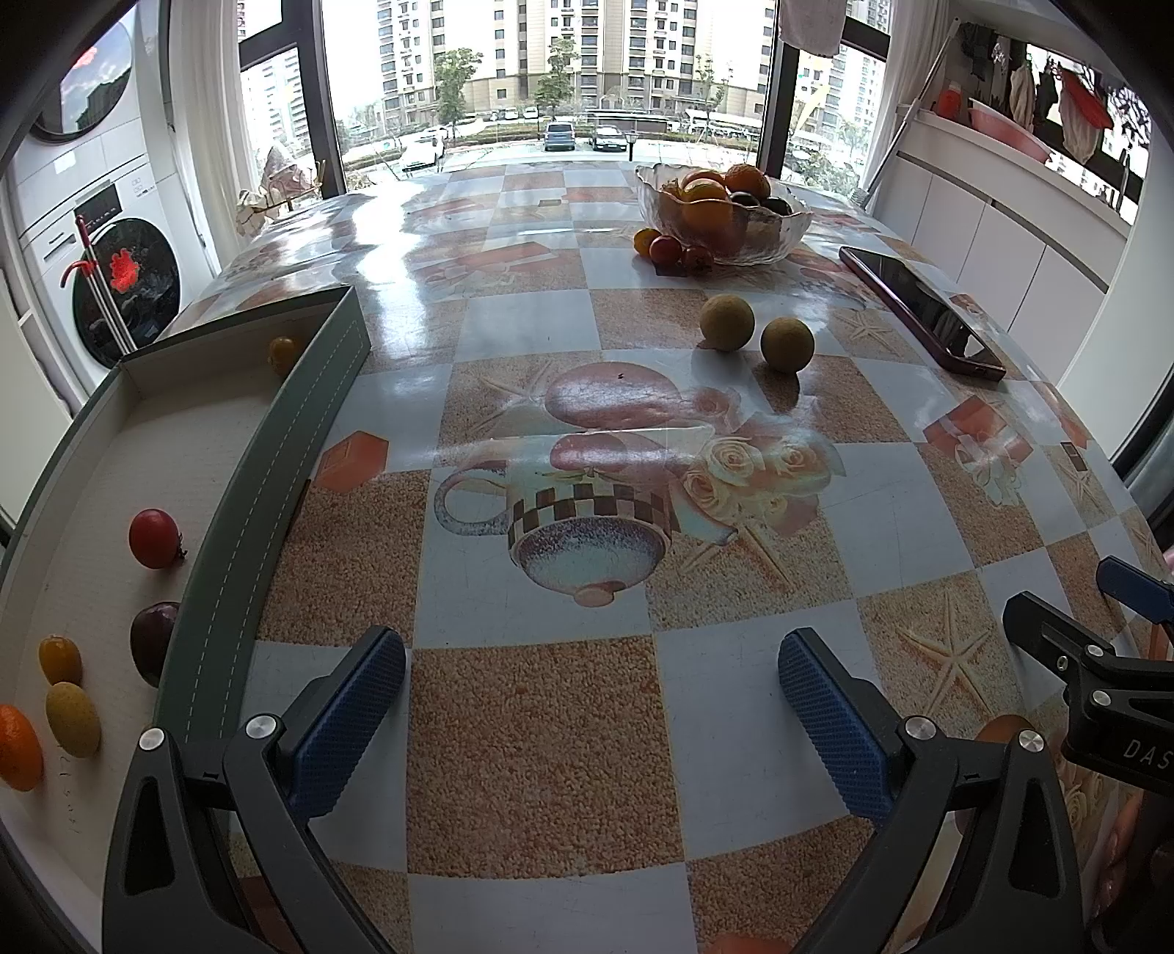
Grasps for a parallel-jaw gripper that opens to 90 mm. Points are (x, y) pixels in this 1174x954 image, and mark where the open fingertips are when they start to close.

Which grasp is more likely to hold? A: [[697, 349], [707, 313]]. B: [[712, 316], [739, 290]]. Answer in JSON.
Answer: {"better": "A", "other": "misses"}

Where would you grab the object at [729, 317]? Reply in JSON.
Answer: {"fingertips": [[690, 309], [723, 368]]}

